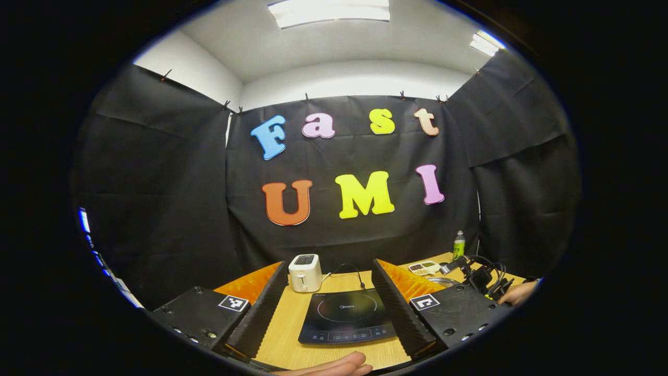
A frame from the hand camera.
Report the depth value at point x=215, y=150. [inches]
34.1
Estimate the distance from the camera to point x=338, y=161. [inches]
41.6
Depth to point x=348, y=110, please. [inches]
43.3
Compute the depth of point x=464, y=230 in camera coordinates. [inches]
36.3
What depth does the camera see point x=251, y=83 at in inches?
61.2
Tell me how far into the scene point x=425, y=104 sits, measured from the camera. [inches]
43.6
need distance point x=348, y=110 to point x=425, y=104
[inches]
28.7
Is point x=378, y=125 in excess of 30 in from the lens?
yep
